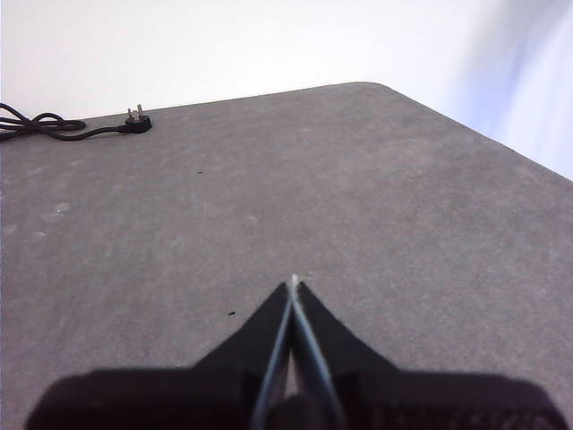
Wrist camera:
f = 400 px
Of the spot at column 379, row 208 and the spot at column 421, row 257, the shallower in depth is the spot at column 421, row 257.
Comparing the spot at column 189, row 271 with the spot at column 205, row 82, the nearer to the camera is the spot at column 189, row 271.
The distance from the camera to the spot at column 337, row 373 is 7.7 cm.
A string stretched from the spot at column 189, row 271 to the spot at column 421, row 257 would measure 19.2 cm.
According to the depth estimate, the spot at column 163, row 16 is 64.6 cm from the camera.
